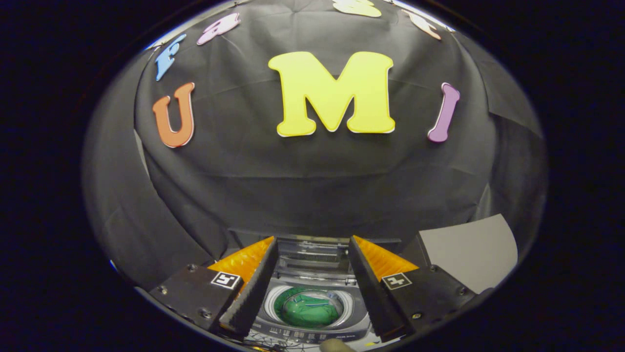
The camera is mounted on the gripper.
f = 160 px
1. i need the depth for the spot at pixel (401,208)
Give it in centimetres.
60.7 cm.
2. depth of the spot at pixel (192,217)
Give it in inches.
26.7 in.
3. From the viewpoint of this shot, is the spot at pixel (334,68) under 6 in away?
No.
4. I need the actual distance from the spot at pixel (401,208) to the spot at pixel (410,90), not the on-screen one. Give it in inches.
21.3 in.
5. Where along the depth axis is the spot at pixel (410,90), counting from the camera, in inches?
14.0 in.
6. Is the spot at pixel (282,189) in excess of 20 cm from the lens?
Yes.
